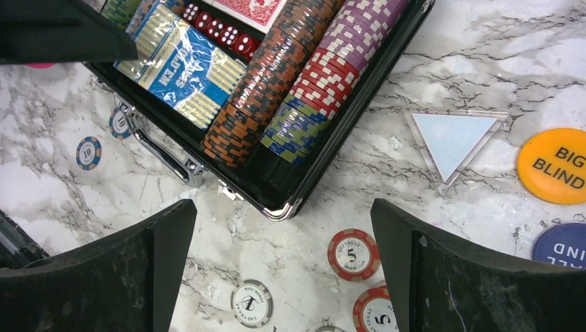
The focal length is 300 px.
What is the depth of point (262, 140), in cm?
22.0
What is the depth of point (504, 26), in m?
0.211
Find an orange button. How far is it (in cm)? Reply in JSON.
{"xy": [552, 155], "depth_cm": 19.1}
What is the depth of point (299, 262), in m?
0.248
